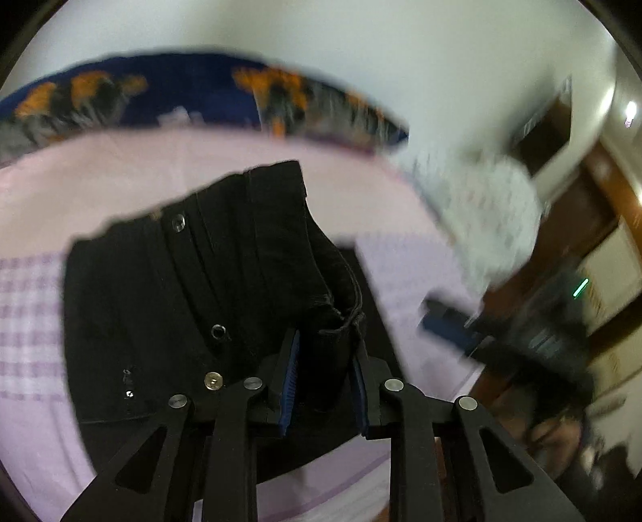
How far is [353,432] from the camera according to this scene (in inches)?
7.34

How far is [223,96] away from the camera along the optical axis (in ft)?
0.949

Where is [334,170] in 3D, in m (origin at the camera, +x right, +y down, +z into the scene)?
(0.024, -0.168, 0.443)

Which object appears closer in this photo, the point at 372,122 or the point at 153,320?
the point at 153,320

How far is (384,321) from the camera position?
285 mm

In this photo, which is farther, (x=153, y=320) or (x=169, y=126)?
(x=169, y=126)

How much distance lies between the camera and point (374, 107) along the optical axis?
468mm

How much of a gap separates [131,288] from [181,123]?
0.997 ft

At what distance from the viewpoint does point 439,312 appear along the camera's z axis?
22.0 cm

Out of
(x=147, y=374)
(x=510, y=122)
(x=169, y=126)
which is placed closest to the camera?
(x=147, y=374)

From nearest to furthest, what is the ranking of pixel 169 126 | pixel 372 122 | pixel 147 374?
pixel 147 374, pixel 169 126, pixel 372 122

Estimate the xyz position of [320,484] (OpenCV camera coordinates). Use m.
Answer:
(-0.001, 0.188, 0.146)

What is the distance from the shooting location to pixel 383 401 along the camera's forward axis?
2.60 inches

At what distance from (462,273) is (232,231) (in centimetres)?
51.4

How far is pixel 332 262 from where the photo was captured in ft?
0.409

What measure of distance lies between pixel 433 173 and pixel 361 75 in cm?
46.2

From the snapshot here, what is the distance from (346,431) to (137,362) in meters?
0.177

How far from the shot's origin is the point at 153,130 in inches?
10.71

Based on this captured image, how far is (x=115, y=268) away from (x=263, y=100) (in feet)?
1.095

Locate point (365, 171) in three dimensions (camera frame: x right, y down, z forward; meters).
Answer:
(0.097, -0.197, 0.517)

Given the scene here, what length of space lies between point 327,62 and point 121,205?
19.22 inches

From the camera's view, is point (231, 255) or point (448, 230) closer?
point (231, 255)

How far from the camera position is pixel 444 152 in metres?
0.863
